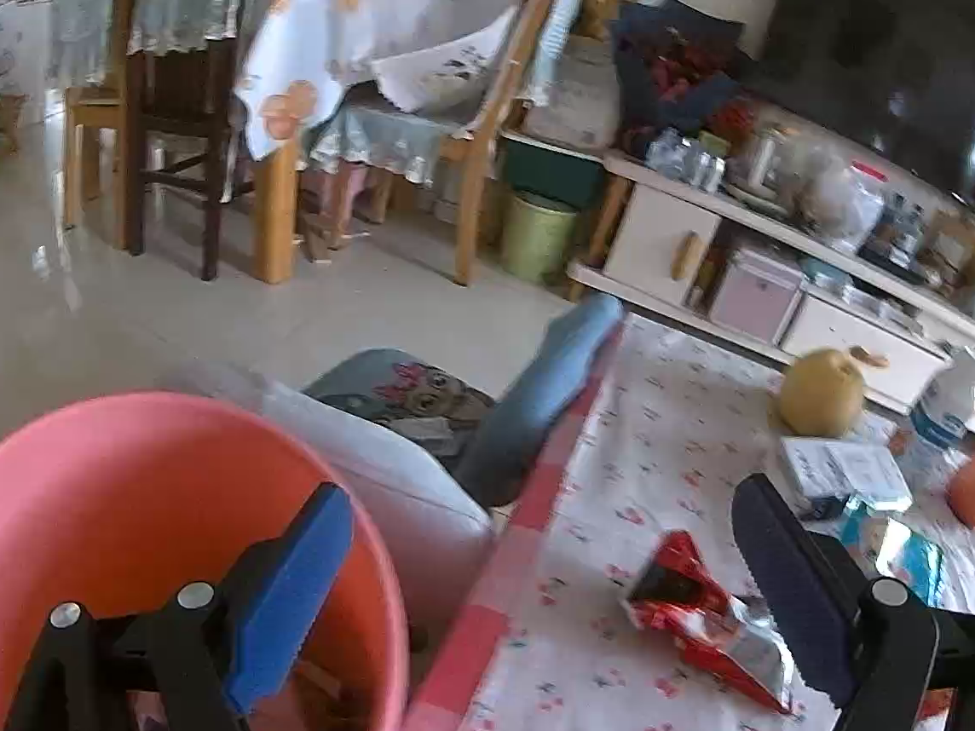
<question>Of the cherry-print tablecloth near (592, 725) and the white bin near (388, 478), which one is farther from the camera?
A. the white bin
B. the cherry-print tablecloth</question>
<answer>A. the white bin</answer>
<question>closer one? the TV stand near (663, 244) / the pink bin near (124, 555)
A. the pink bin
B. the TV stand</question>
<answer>A. the pink bin</answer>
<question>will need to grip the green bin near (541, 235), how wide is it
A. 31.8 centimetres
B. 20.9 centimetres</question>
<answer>B. 20.9 centimetres</answer>
